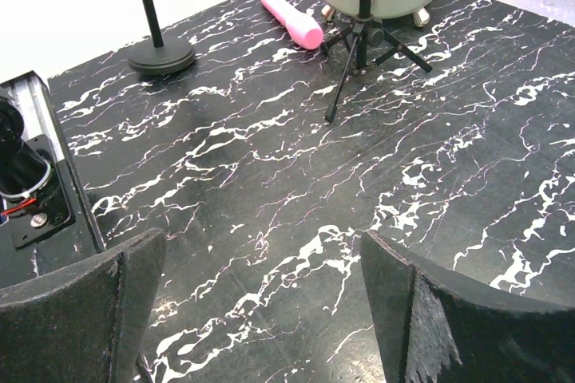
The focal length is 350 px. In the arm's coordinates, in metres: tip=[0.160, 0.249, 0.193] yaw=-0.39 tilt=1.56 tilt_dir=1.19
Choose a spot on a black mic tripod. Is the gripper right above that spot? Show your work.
Black mic tripod: pixel (369, 32)
Going straight down, the gripper lands at: (302, 351)
Gap right in the picture ≈ 0.108 m
Gap up in the picture ≈ 0.340 m
Picture right, in the arm's axes = (cos(yaw), sin(yaw)) = (cos(-0.39), sin(-0.39)) = (0.925, -0.380)
Picture up, in the arm's axes = (-sin(yaw), cos(yaw)) = (0.380, 0.925)
Move = gap right · picture right + gap up · picture up = 0.108 · (0.925, -0.380) + 0.340 · (0.380, 0.925) = (0.229, 0.273) m
Target = tip + move = (0.160, 0.249) + (0.229, 0.273) = (0.389, 0.522) m
Distance to move = √(0.229² + 0.273²) = 0.356 m
Lined up (within 0.02 m)? 0.356 ≥ 0.02, so no
